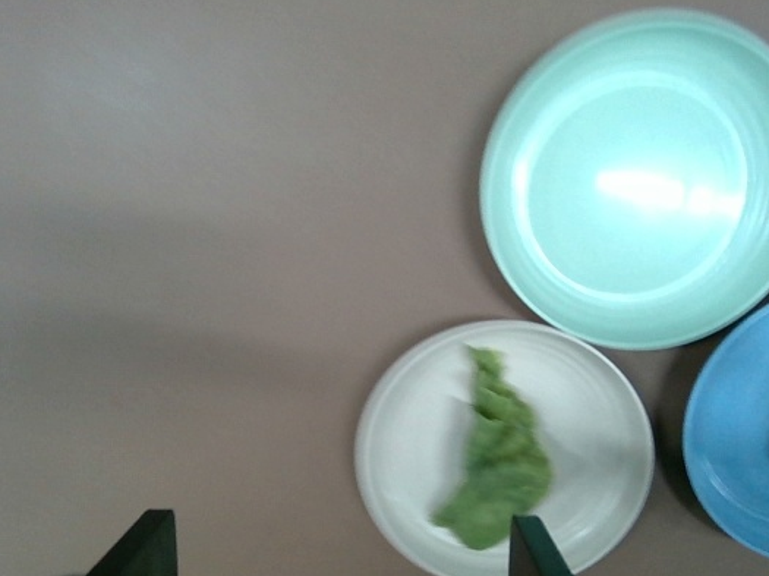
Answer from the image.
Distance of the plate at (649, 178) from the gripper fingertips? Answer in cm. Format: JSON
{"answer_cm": 30.7}
